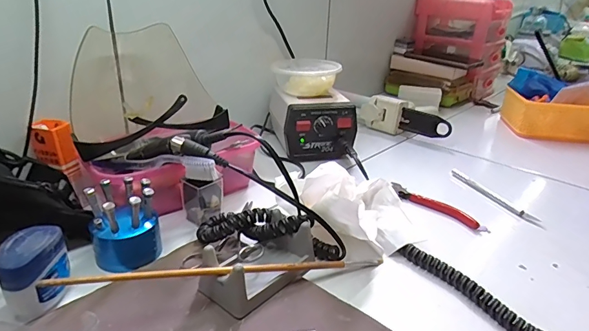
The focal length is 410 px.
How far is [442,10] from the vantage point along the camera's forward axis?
36.35 inches

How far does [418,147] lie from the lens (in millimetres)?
667

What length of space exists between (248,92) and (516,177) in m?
0.426

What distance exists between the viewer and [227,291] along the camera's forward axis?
318 mm

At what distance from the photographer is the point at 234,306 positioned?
31.7cm

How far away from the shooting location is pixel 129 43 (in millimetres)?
468

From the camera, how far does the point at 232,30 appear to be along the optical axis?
24.85 inches

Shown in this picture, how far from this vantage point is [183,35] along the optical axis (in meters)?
0.638

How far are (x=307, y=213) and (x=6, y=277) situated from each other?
24.5cm

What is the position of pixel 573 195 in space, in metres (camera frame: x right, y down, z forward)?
(0.360, 0.039, 0.529)

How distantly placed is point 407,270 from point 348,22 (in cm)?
72.2

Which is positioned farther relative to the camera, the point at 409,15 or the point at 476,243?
the point at 409,15

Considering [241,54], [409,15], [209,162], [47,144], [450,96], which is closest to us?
[209,162]

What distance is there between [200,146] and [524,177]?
456mm

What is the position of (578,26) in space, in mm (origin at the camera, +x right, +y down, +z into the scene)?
(1393, -680, 2012)

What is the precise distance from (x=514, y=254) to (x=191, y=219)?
13.02 inches

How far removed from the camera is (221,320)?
31.7 centimetres

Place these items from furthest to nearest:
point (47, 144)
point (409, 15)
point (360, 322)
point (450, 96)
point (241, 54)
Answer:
point (409, 15), point (450, 96), point (241, 54), point (47, 144), point (360, 322)

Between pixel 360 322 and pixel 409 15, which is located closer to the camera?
pixel 360 322

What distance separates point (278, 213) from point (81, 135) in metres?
0.286

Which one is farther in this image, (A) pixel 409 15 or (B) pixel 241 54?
(A) pixel 409 15

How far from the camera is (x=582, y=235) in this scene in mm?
436

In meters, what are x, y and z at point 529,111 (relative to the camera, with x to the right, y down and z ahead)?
(0.404, -0.092, 0.703)
